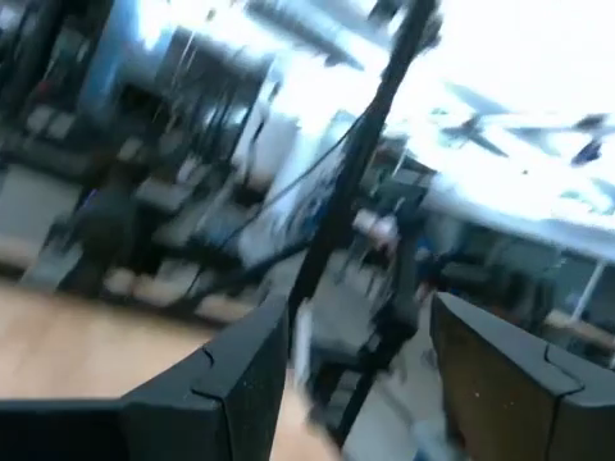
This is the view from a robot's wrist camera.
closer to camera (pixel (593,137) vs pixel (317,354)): Pixel (317,354).
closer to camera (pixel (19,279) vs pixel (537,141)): Pixel (19,279).
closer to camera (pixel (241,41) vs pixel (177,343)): Pixel (177,343).
